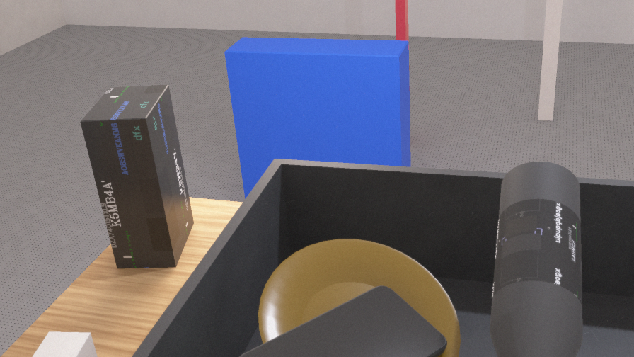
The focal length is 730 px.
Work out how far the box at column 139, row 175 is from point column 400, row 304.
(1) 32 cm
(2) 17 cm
(1) 32 cm
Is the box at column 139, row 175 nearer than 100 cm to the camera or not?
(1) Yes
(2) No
(1) Yes
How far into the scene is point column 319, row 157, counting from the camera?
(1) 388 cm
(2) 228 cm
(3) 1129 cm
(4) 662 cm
(2) 228 cm
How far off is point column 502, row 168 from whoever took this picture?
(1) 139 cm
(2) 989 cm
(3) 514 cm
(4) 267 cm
(4) 267 cm
